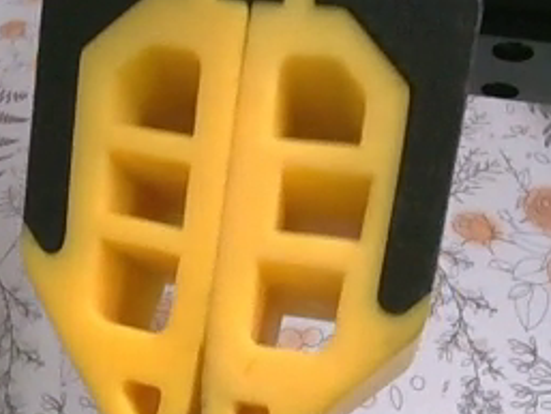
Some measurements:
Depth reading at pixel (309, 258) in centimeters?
9.8 cm
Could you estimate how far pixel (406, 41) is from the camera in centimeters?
9.5 cm
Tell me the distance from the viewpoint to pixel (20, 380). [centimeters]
36.8 cm
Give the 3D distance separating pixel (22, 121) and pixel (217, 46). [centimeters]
41.4 cm
